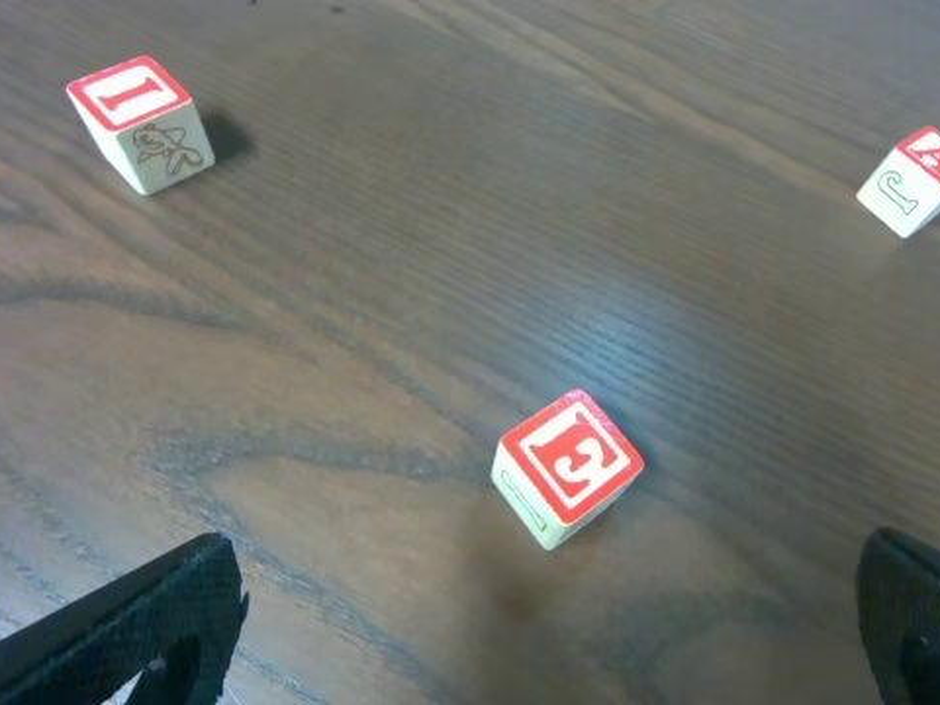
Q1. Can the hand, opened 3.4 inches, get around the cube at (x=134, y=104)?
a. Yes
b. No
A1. a

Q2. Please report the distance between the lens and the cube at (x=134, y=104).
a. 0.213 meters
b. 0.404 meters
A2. a

